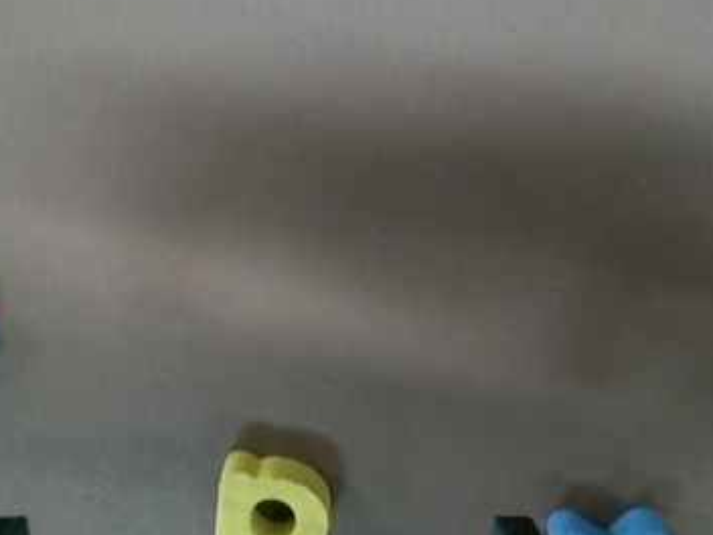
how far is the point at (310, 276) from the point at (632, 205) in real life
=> Around 0.063 m.
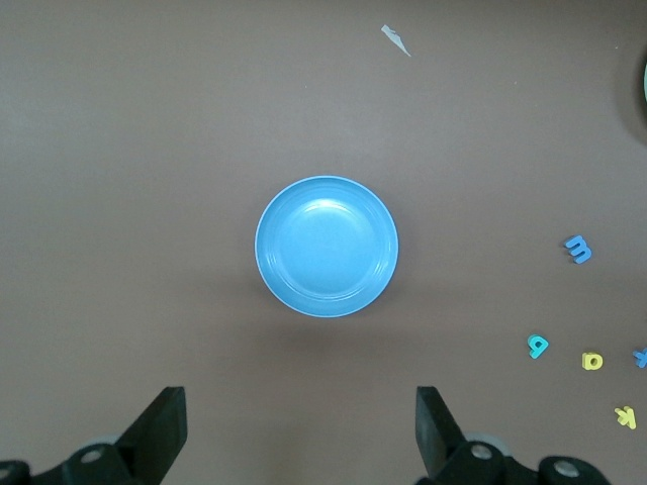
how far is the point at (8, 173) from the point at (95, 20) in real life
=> Around 0.254 m.
